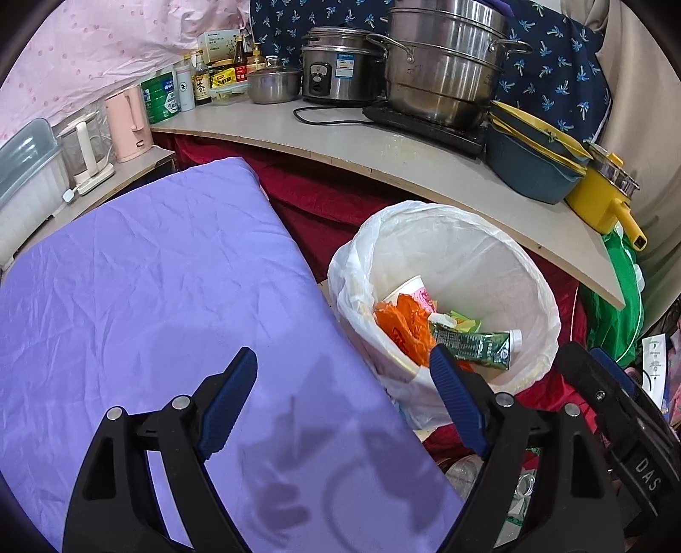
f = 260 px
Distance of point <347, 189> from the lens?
Approx. 52.2 cm
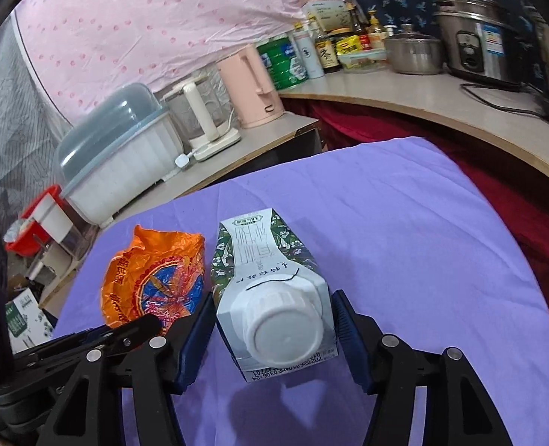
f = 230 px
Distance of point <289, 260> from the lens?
Approx. 11.5 cm
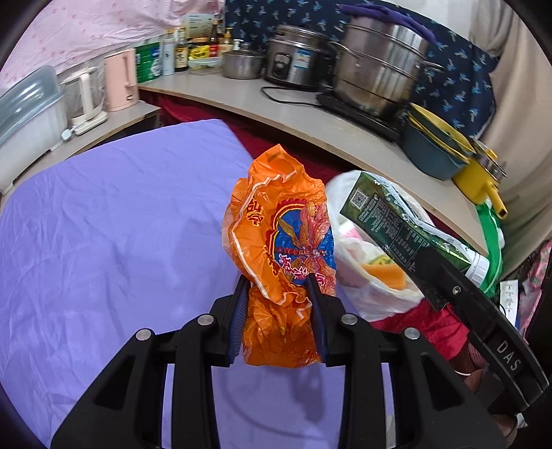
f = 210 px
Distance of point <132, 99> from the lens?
Approx. 58.1 cm
